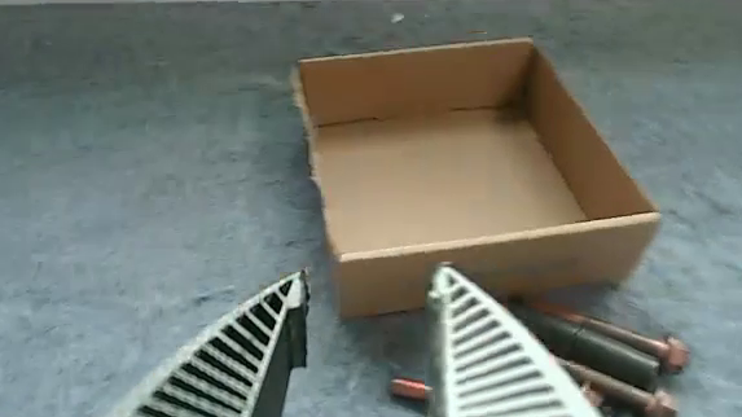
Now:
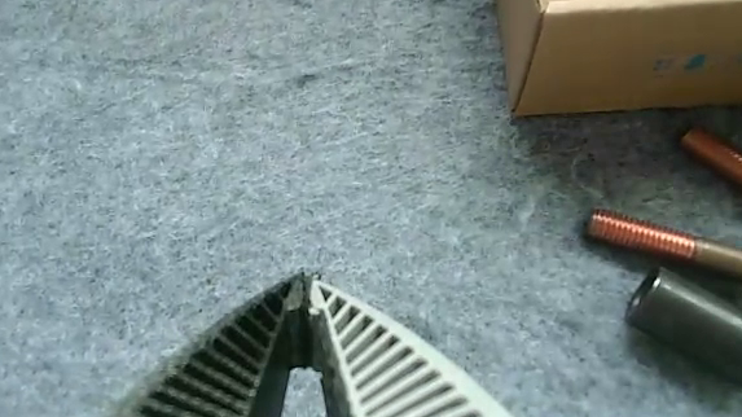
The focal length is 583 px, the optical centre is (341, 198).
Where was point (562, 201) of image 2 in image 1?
[376, 372]
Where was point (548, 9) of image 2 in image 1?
[341, 259]
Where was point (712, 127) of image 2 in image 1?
hidden
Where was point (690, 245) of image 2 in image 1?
hidden
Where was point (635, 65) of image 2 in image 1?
[402, 285]
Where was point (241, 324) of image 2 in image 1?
on the gripper
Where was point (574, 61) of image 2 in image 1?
[368, 285]
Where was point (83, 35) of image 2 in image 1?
[28, 276]
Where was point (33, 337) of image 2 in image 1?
out of view
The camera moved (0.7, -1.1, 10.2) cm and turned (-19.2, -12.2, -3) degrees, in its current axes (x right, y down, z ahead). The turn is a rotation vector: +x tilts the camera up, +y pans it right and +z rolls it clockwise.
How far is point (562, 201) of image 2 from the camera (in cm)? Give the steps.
In image 1: (376, 372)
Lens distortion: small
With the camera's turn undone = (376, 372) rotated by (19.2, 12.2, 3) degrees = (497, 178)
Shift in x = 497 - 562 = -65 px
Pixels from centre = 497 - 341 = 156 px
Depth = (focal length · move right - pixels from centre · move ahead) / shift = (583 · 0.7 - 156 · 10.2) / (-65) = (408.1 - 1591.2) / (-65) = -1183.1 / (-65) = 18.2 cm
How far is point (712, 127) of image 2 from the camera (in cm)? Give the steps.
In image 1: hidden, so can't triangulate
Depth by eye ≈ 18.2 cm
